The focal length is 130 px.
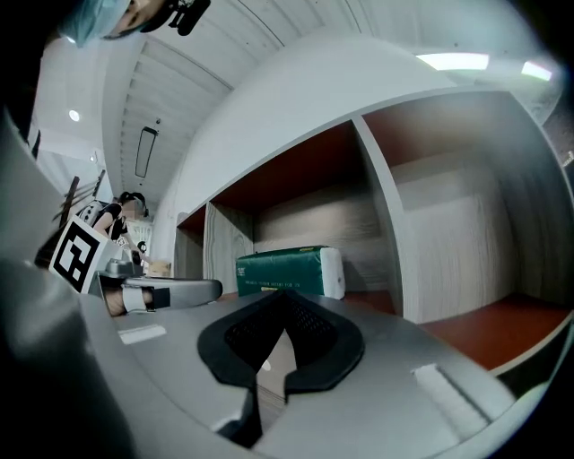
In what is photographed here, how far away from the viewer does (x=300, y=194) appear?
29.5 centimetres

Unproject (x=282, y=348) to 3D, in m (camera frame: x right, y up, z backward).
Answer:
(-0.013, -0.287, -0.251)

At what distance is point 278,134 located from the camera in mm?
380

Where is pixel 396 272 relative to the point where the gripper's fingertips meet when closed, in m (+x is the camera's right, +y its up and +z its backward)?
(0.102, 0.012, 0.012)

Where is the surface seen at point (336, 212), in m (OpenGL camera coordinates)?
(0.093, 0.024, -0.247)

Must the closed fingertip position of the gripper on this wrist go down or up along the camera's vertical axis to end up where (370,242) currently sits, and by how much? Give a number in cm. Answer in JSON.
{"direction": "up", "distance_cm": 2.4}

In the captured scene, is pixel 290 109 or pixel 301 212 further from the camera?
pixel 290 109

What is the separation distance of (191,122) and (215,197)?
204.7 centimetres

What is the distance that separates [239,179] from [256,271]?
152 millimetres

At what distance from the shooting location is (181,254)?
0.429m

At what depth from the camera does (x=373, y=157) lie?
0.100 metres

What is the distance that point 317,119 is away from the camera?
0.307 m

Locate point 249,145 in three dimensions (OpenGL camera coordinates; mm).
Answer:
(-145, 305, -464)

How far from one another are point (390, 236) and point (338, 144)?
128mm

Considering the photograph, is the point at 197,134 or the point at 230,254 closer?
the point at 230,254

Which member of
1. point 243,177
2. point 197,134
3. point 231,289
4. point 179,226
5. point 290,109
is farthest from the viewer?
point 197,134

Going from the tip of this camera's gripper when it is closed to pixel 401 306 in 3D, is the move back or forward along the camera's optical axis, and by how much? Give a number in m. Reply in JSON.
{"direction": "back", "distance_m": 0.028}

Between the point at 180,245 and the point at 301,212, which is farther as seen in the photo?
the point at 180,245

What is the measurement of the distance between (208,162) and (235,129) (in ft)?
0.877

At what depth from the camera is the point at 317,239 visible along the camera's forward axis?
260 mm

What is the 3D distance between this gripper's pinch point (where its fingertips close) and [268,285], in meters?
0.079

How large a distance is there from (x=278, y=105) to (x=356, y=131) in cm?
48.6

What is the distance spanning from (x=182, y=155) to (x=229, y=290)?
7.546 ft

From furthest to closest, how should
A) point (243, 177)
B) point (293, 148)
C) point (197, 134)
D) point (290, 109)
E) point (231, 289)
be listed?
point (197, 134) → point (290, 109) → point (231, 289) → point (243, 177) → point (293, 148)

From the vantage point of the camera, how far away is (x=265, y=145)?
0.408 meters

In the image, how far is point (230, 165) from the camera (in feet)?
1.695

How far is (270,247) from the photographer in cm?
32.5
